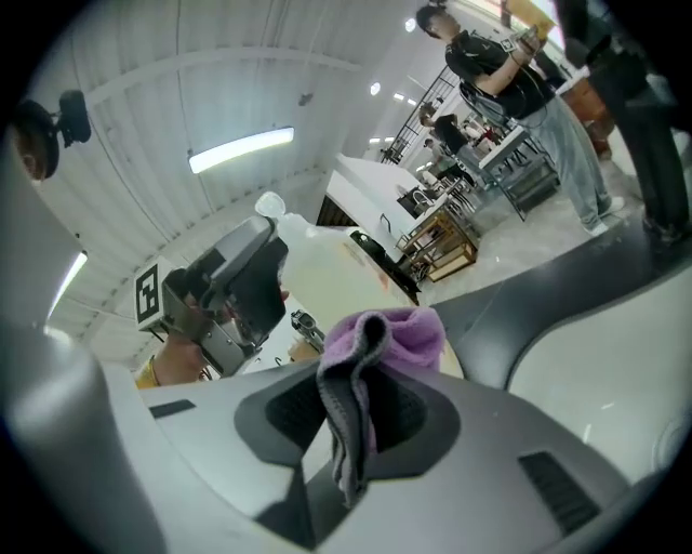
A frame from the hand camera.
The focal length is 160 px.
### From where this photo was taken, how far away is the surface at (355, 172)? Answer in m.
roughly 2.46 m

### Tell me the distance between the camera and the surface at (447, 183). Answer in m.
roughly 3.00 m

### How far into the scene is the surface at (423, 231), counting from the camera? Answer in m.
roughly 1.86 m

